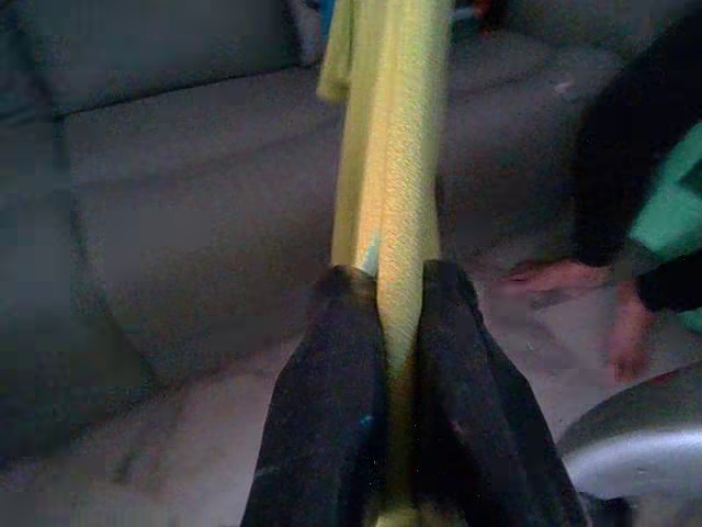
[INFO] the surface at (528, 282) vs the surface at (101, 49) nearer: The surface at (101, 49).
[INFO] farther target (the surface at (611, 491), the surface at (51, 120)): The surface at (51, 120).
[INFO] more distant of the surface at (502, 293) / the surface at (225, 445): The surface at (502, 293).
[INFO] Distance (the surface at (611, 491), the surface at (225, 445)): 634 millimeters.
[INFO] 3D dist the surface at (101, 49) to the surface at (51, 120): 164 millimeters.
